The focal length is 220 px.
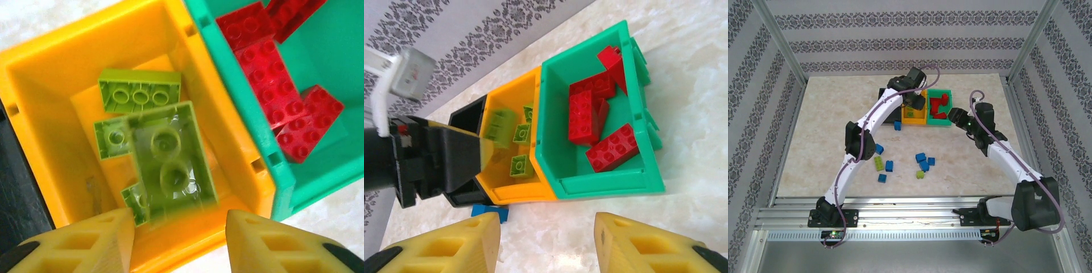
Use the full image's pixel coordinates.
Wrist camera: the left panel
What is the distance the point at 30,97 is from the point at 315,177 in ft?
0.662

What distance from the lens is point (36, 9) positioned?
210mm

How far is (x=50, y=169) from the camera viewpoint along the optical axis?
0.126m

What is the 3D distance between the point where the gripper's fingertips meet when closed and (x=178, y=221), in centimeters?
9.8

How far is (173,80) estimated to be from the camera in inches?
6.73

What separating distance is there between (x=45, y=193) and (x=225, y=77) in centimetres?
12.1

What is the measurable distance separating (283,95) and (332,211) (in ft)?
0.421

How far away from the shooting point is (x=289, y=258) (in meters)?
0.058

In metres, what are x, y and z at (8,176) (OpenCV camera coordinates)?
(-0.153, 0.034, 0.200)

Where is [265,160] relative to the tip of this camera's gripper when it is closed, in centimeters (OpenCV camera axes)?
(4.9, -2.2, 3.3)

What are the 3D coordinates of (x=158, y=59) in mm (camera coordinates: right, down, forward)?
(-18, -71, 201)

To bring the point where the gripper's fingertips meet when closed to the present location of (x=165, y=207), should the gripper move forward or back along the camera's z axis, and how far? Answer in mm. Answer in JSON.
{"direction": "forward", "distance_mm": 54}

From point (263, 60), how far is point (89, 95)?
0.491 ft

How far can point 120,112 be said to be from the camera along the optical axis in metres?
0.188

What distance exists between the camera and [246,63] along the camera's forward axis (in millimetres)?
163

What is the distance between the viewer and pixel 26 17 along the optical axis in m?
0.209

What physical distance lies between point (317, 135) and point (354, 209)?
87 millimetres

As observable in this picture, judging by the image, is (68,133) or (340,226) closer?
(68,133)

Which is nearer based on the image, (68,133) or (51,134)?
(51,134)

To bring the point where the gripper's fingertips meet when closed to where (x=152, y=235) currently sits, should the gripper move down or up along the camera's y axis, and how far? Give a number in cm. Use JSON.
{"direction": "down", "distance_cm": 4.6}

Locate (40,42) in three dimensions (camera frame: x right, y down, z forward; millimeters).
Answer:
(-80, -55, 128)

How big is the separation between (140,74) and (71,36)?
0.185 ft

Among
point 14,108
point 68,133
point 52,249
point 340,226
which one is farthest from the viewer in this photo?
point 340,226

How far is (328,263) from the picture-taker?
5.5cm

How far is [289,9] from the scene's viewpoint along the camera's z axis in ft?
0.564

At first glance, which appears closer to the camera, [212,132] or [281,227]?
[281,227]

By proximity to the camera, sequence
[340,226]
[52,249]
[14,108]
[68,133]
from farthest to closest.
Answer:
[340,226]
[68,133]
[14,108]
[52,249]
